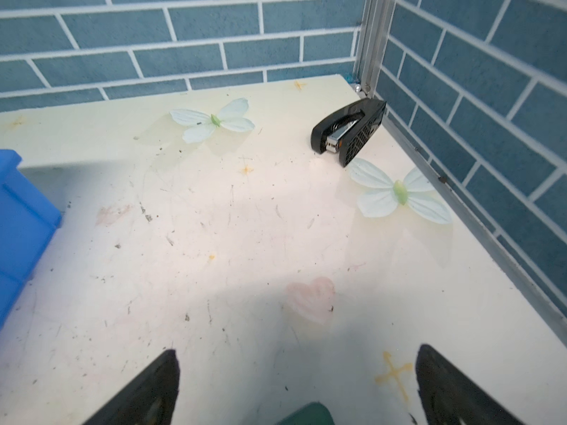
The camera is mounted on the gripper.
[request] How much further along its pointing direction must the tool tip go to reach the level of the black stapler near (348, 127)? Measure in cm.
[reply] Looks like 23.0 centimetres.
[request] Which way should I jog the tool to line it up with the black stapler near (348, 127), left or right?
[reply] Pretty sure it's right.
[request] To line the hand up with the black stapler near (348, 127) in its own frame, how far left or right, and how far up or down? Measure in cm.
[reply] Move the gripper 7.1 centimetres to the right and 4.8 centimetres up.
